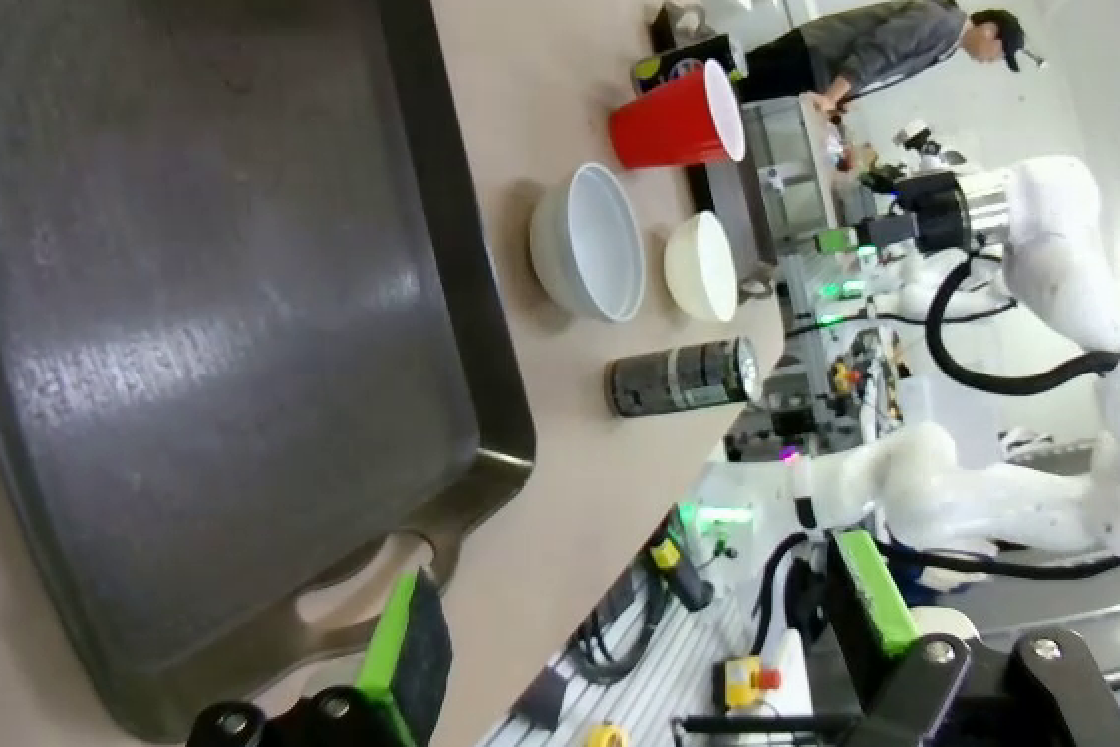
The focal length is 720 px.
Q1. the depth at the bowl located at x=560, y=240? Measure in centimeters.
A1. 45.7 centimeters

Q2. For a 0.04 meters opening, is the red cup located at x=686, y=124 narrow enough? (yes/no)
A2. No

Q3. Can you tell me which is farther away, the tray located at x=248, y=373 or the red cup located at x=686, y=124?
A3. The red cup

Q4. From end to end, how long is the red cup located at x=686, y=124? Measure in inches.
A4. 4.4 inches

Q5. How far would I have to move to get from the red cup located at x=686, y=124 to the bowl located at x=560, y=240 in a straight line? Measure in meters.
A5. 0.188 meters

